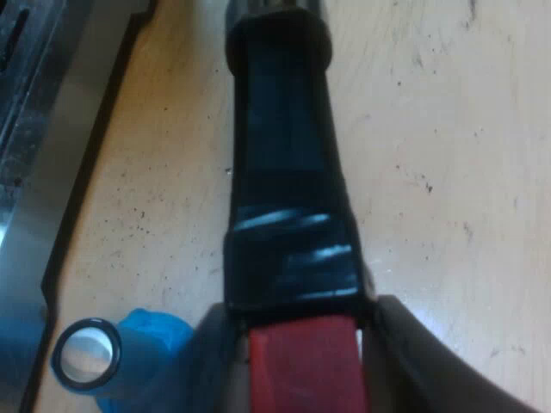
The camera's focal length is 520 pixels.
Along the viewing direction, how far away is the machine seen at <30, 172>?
0.223 m.
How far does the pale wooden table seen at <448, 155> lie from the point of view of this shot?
It's 0.257 m away.
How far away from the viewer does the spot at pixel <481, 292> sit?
0.232 m or so.
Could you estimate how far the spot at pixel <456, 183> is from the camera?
I'd say 0.251 m.
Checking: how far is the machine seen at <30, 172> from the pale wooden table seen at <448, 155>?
They're about 0.191 m apart.
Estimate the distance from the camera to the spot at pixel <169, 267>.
Around 0.254 m.
